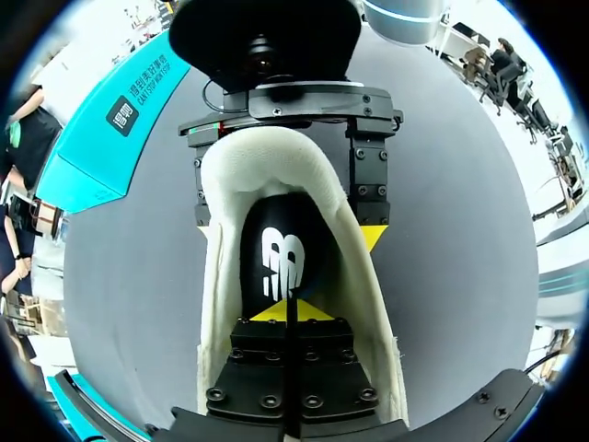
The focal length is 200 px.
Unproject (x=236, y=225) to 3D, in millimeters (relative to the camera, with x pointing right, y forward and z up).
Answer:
(-26, 87, 0)

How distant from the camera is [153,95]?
225mm

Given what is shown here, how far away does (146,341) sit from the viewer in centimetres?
14.9

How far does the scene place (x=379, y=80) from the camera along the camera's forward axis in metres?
0.219

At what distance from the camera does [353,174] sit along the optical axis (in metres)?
0.101

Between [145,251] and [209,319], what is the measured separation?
0.175 m

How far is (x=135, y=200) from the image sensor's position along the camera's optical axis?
0.203 m

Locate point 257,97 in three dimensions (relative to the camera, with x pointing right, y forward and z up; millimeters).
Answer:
(-19, 83, 66)

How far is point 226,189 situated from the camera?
0.221ft

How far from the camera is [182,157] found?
210 mm

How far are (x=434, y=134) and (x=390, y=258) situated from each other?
18.0cm

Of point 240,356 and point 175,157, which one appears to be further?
point 175,157

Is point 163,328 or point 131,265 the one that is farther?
point 131,265

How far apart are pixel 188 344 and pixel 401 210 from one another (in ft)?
0.808

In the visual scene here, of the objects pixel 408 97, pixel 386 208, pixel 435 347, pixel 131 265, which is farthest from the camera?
pixel 408 97

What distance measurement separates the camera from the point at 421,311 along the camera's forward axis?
5.30 inches

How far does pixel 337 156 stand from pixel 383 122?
0.101 meters
